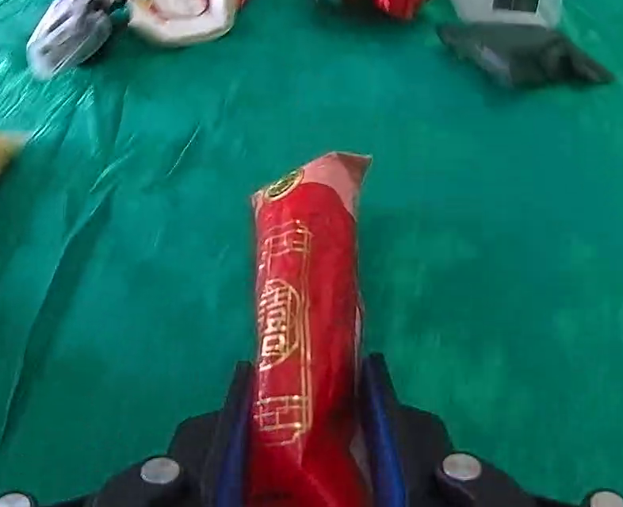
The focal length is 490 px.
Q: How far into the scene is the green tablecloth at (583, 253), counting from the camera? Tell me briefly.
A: Approximately 14.6 cm.
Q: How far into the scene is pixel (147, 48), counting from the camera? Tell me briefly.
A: Approximately 22.5 cm.
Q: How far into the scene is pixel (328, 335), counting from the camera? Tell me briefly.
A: Approximately 10.5 cm.
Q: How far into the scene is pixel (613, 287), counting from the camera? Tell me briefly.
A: Approximately 13.8 cm.
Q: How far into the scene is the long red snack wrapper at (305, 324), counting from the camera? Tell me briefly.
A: Approximately 10.4 cm.
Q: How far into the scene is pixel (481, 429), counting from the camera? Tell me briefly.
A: Approximately 11.7 cm.
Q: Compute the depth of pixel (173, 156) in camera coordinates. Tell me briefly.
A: 17.8 cm.
